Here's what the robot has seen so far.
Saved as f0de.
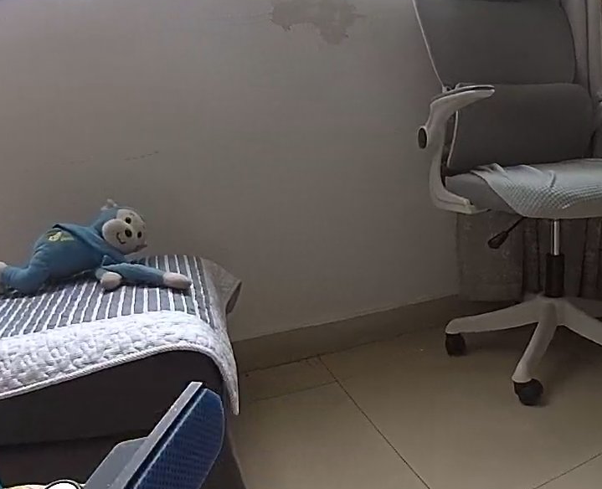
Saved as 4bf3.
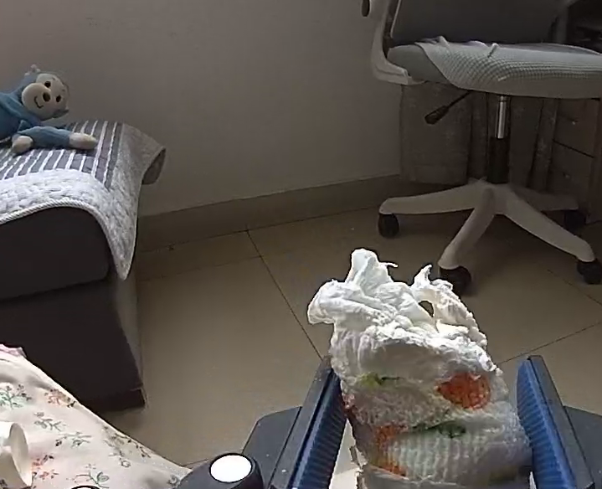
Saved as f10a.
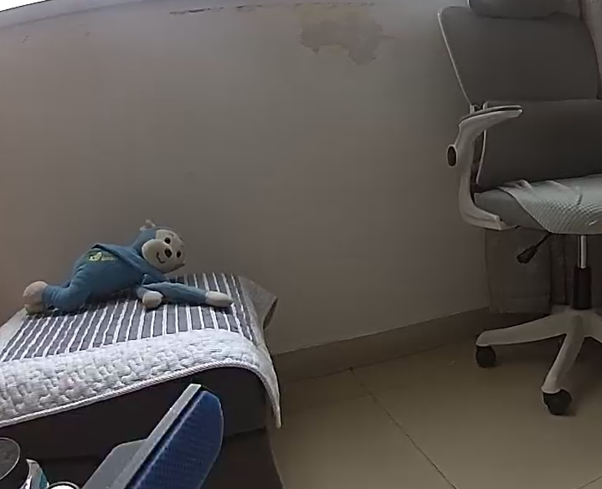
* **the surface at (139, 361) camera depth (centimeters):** 72.5
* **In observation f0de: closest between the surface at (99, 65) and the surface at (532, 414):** surface at (532, 414)
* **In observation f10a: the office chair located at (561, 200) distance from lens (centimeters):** 93.4
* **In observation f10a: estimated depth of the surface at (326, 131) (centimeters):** 135.0
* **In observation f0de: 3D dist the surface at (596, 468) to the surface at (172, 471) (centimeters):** 94.7
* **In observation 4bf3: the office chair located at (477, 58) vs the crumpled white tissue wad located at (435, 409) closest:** crumpled white tissue wad
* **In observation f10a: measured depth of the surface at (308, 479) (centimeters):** 98.9
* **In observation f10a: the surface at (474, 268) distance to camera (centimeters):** 151.1
